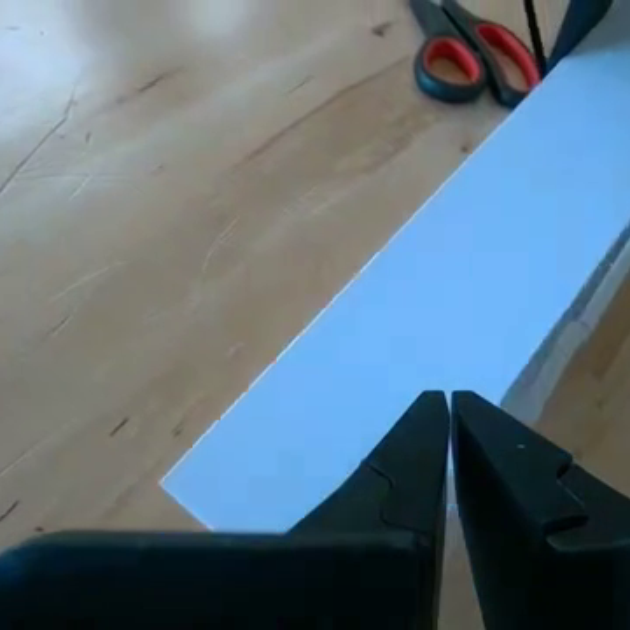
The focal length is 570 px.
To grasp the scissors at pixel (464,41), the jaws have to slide right.
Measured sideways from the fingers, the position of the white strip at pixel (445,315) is 0.2 cm right.
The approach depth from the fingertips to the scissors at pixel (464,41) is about 25.5 cm.
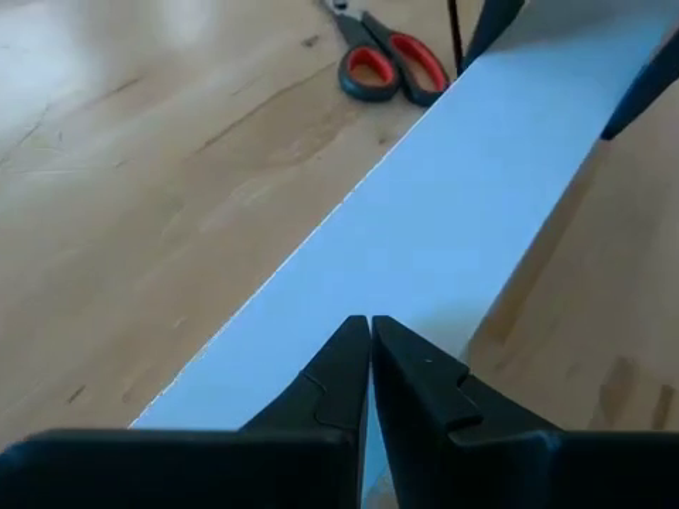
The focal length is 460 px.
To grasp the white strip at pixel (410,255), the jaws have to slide right.
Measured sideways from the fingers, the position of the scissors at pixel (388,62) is 3.0 cm right.
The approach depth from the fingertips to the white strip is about 1.7 cm.
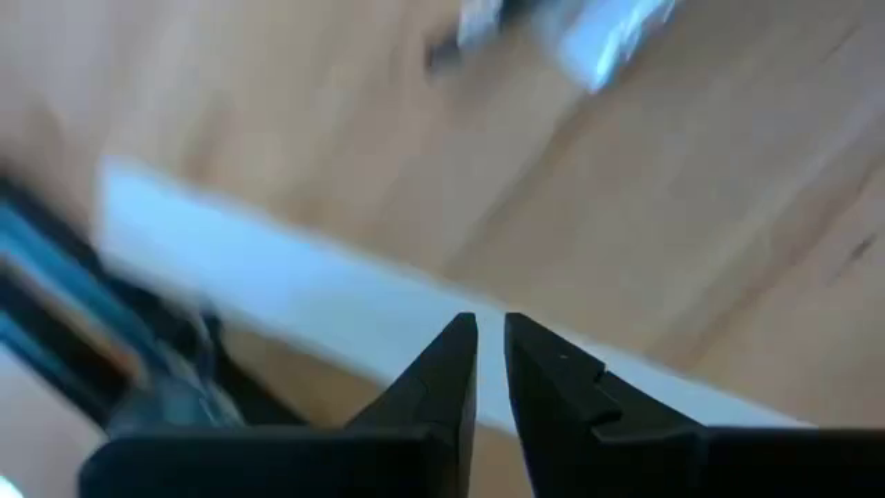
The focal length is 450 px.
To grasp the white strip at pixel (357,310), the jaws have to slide left.
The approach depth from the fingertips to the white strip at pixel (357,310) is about 9.8 cm.
